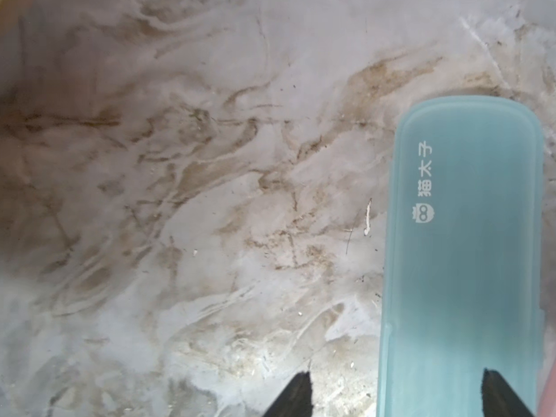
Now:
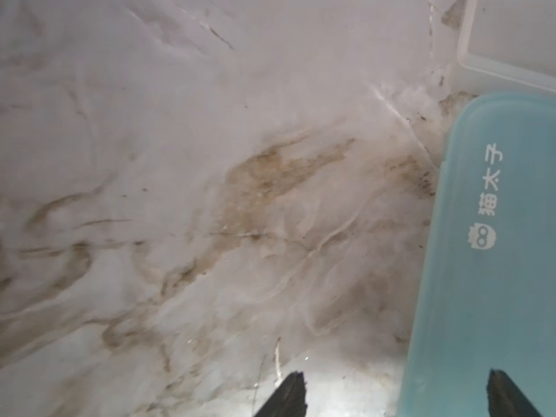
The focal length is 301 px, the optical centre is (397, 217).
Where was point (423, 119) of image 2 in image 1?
[499, 43]
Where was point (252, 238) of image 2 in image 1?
[360, 125]
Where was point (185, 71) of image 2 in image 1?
[328, 6]
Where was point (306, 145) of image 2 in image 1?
[406, 60]
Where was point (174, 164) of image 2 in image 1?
[314, 70]
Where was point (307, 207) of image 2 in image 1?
[401, 105]
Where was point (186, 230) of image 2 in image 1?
[317, 116]
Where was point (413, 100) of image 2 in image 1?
[492, 28]
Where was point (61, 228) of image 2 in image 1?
[242, 108]
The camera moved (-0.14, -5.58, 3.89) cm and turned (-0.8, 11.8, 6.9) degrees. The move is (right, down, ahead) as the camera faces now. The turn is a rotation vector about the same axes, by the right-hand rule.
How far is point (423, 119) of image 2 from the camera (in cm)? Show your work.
In image 1: (499, 43)
Lens distortion: small, but non-square pixels can throw off triangulation
Depth by eye ≈ 13.4 cm
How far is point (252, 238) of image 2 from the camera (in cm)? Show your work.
In image 1: (360, 125)
Lens distortion: small, but non-square pixels can throw off triangulation
Depth by eye ≈ 12.8 cm
